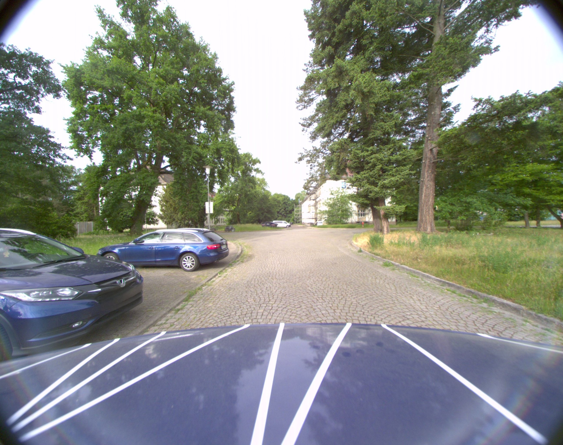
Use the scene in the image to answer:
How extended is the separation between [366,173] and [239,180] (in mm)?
57077

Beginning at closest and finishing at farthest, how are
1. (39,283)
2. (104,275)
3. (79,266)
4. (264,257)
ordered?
(39,283) < (104,275) < (79,266) < (264,257)

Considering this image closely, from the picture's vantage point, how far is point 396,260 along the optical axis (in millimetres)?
7535

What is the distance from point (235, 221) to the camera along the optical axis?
65789 mm

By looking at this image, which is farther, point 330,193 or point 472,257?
point 330,193

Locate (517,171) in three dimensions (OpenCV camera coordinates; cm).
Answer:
(2240, -506, 1885)

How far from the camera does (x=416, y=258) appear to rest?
290 inches

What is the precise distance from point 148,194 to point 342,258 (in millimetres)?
18301

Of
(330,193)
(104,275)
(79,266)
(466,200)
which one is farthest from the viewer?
(330,193)

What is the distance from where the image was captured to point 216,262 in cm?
686

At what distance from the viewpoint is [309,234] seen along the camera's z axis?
77.7ft

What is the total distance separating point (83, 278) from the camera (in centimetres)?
290

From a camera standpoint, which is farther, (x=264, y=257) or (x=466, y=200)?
(x=466, y=200)

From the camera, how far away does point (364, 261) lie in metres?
8.51

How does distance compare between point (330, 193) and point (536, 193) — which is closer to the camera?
point (536, 193)

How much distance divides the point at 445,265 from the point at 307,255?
5448 mm

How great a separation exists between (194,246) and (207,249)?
43 cm

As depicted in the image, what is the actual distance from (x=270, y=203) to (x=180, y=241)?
6647cm

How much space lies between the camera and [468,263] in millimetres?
5472

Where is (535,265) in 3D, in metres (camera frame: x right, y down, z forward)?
(6.29, 1.00, 4.91)

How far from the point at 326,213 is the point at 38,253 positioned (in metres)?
41.9

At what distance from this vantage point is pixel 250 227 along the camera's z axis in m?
39.4

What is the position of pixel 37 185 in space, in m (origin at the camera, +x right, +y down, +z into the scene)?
(-20.59, -3.32, 16.57)
